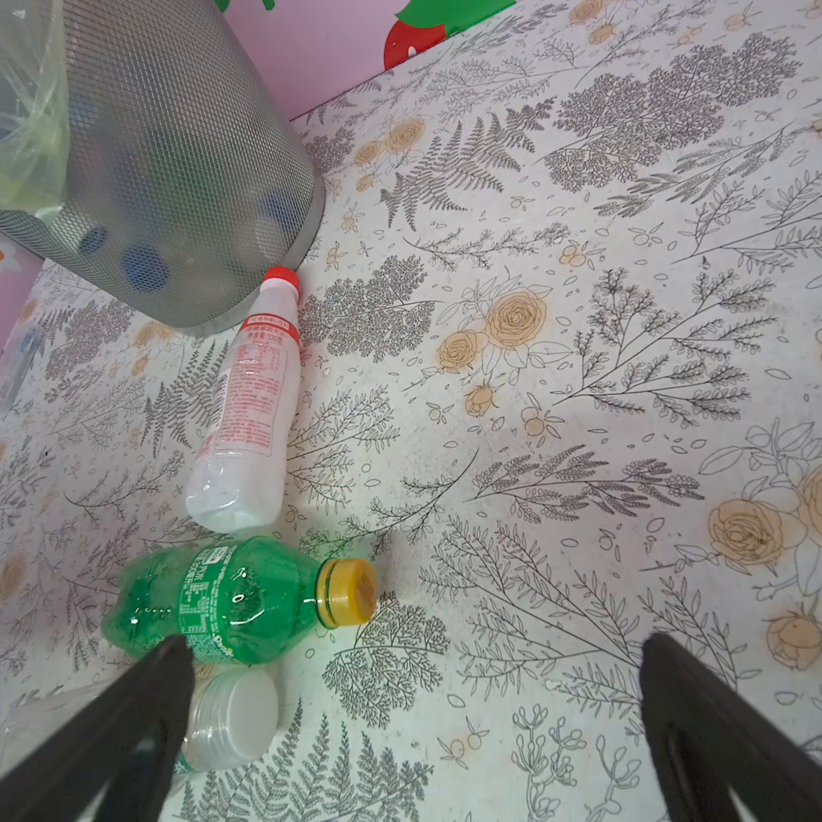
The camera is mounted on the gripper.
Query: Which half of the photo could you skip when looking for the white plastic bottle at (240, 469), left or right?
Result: right
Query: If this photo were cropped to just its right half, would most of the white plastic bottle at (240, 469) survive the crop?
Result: no
